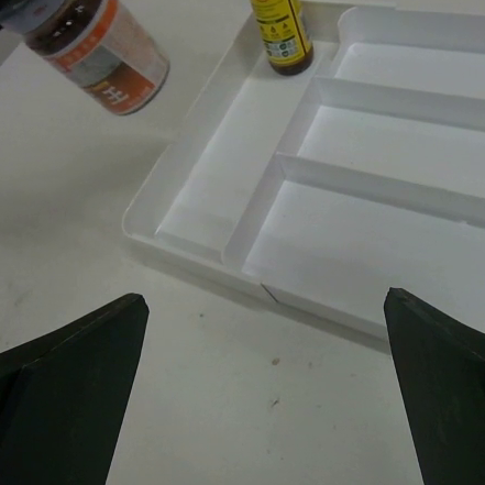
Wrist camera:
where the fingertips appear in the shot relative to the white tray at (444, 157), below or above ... Below.
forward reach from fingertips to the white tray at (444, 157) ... 18.2 centimetres.
